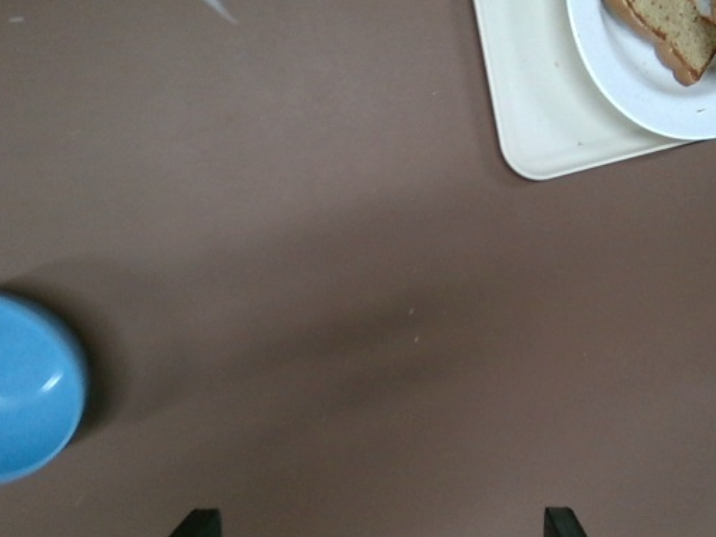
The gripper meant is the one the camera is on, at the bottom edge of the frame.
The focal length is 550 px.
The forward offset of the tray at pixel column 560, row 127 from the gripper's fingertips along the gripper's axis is 0.283m.
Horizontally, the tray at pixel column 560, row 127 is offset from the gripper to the right.
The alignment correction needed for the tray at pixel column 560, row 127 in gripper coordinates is 0.122m right and 0.185m up.
